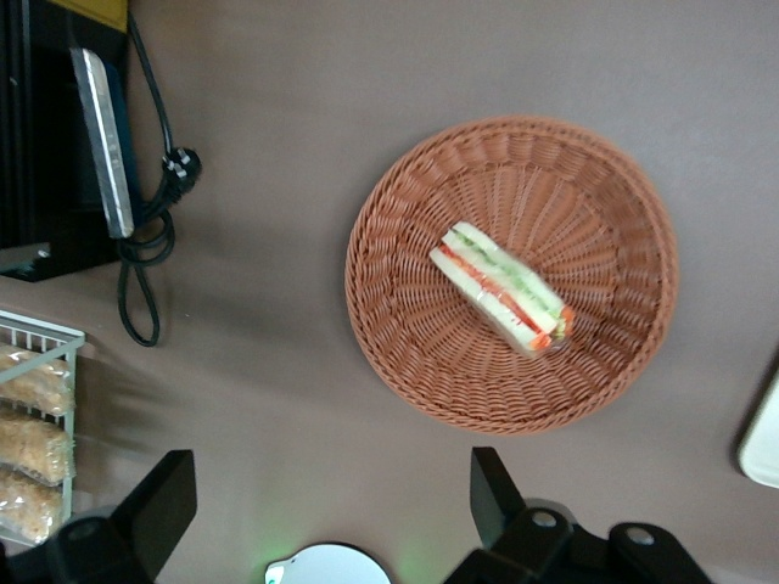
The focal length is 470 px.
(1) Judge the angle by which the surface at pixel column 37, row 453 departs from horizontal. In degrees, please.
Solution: 10°
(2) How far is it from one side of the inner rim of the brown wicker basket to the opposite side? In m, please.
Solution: 0.273 meters
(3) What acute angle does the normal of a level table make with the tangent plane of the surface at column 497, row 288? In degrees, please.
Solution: 39°
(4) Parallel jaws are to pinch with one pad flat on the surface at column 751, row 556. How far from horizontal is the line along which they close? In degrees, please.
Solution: 90°
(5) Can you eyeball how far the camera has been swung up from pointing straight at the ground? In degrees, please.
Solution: 17°
